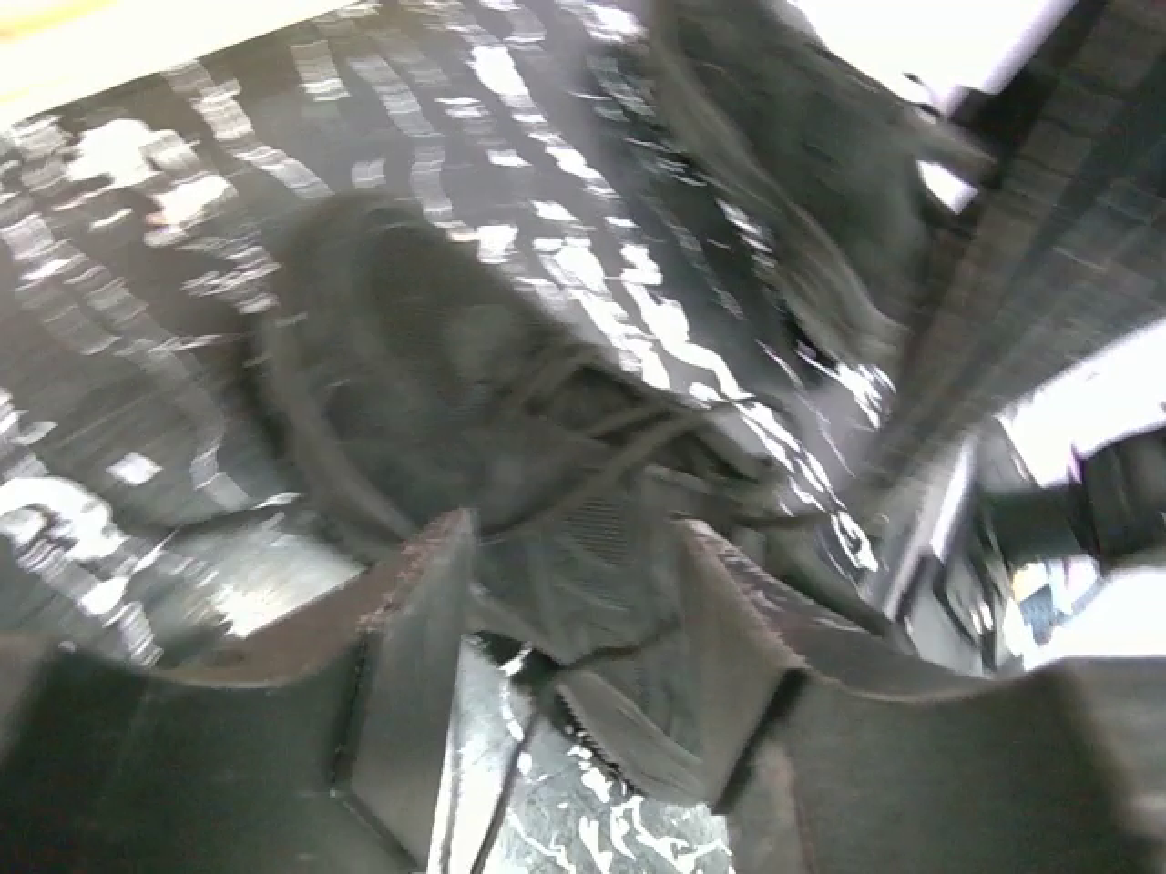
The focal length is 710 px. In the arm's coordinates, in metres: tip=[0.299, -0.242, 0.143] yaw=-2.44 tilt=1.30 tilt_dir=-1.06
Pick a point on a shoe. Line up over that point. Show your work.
Shoe: at (798, 137)
Going straight down, the gripper lands at: (363, 610)
Gap right in the picture ≈ 0.193 m
Gap up in the picture ≈ 0.274 m
Picture right, in the arm's axes = (cos(yaw), sin(yaw)) = (cos(-2.44), sin(-2.44)) = (-0.764, -0.645)
Picture up, in the arm's axes = (-sin(yaw), cos(yaw)) = (0.645, -0.764)
Move = gap right × picture right + gap up × picture up = 0.193 × (-0.764, -0.645) + 0.274 × (0.645, -0.764) = (0.029, -0.334) m
Goal = tip + move = (0.299, -0.242) + (0.029, -0.334) = (0.328, -0.576) m
Length of the move = √(0.029² + (-0.334)²) = 0.335 m
Already lined up (within 0.02 m)? 0.335 ≥ 0.02, so no
